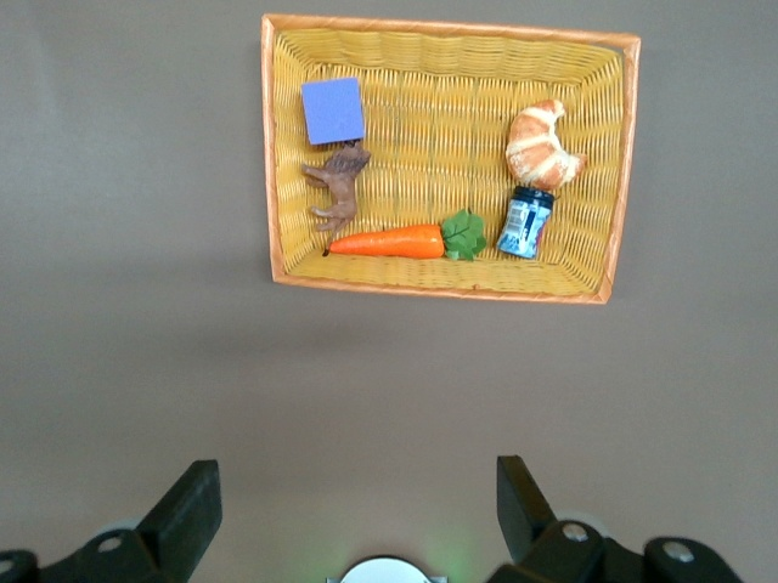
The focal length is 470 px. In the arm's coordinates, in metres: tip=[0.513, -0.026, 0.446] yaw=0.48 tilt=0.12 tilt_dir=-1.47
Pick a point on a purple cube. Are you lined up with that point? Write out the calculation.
Purple cube: pixel (331, 102)
Spot straight below the gripper: (394, 265)
Error right in the picture ≈ -0.062 m
Error up in the picture ≈ 0.181 m
Picture right, in the arm's axes = (cos(yaw), sin(yaw)) = (cos(0.48), sin(0.48)) = (0.887, 0.462)
Picture up, in the arm's axes = (-sin(yaw), cos(yaw)) = (-0.462, 0.887)
Move = error right · picture right + error up · picture up = -0.062 · (0.887, 0.462) + 0.181 · (-0.462, 0.887) = (-0.139, 0.132) m
Target = tip + move = (0.513, -0.026) + (-0.139, 0.132) = (0.374, 0.106) m
Distance to move = √((-0.139)² + 0.132²) = 0.192 m
Lined up (within 0.02 m)? 0.192 ≥ 0.02, so no
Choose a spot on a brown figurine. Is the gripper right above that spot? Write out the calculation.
Brown figurine: pixel (338, 175)
Spot straight below the gripper: (394, 265)
Error right in the picture ≈ -0.062 m
Error up in the picture ≈ 0.108 m
Picture right, in the arm's axes = (cos(yaw), sin(yaw)) = (cos(0.48), sin(0.48)) = (0.887, 0.462)
Picture up, in the arm's axes = (-sin(yaw), cos(yaw)) = (-0.462, 0.887)
Move = error right · picture right + error up · picture up = -0.062 · (0.887, 0.462) + 0.108 · (-0.462, 0.887) = (-0.105, 0.067) m
Target = tip + move = (0.513, -0.026) + (-0.105, 0.067) = (0.408, 0.041) m
Distance to move = √((-0.105)² + 0.067²) = 0.125 m
Lined up (within 0.02 m)? 0.125 ≥ 0.02, so no
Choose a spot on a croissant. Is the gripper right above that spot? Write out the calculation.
Croissant: pixel (539, 163)
Spot straight below the gripper: (394, 265)
Error right in the picture ≈ 0.164 m
Error up in the picture ≈ 0.118 m
Picture right, in the arm's axes = (cos(yaw), sin(yaw)) = (cos(0.48), sin(0.48)) = (0.887, 0.462)
Picture up, in the arm's axes = (-sin(yaw), cos(yaw)) = (-0.462, 0.887)
Move = error right · picture right + error up · picture up = 0.164 · (0.887, 0.462) + 0.118 · (-0.462, 0.887) = (0.091, 0.180) m
Target = tip + move = (0.513, -0.026) + (0.091, 0.180) = (0.604, 0.154) m
Distance to move = √(0.091² + 0.180²) = 0.202 m
Lined up (within 0.02 m)? 0.202 ≥ 0.02, so no
